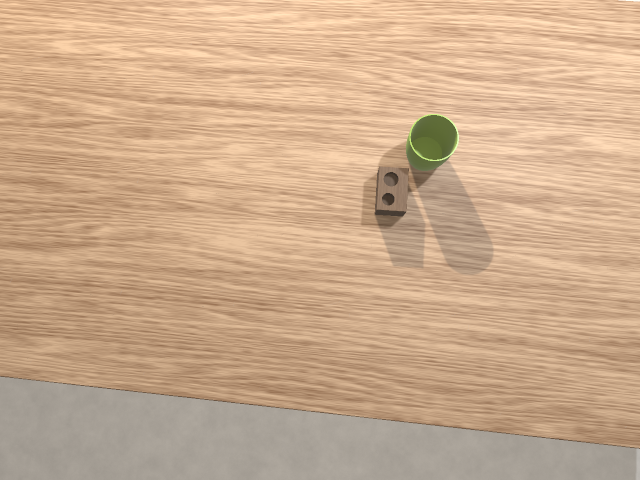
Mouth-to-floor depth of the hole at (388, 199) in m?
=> 0.018 m
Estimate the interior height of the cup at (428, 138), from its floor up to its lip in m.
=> 0.082 m
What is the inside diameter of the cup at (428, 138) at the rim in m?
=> 0.075 m
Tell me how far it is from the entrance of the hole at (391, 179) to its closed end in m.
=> 0.011 m
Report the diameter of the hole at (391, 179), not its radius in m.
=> 0.025 m
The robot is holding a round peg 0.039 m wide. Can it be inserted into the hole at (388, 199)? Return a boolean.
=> false
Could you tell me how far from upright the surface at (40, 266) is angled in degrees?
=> 90°
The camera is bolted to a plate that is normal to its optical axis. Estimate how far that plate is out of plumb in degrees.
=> 82°
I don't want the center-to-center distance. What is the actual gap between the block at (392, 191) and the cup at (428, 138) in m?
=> 0.014 m
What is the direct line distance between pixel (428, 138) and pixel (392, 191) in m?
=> 0.134 m
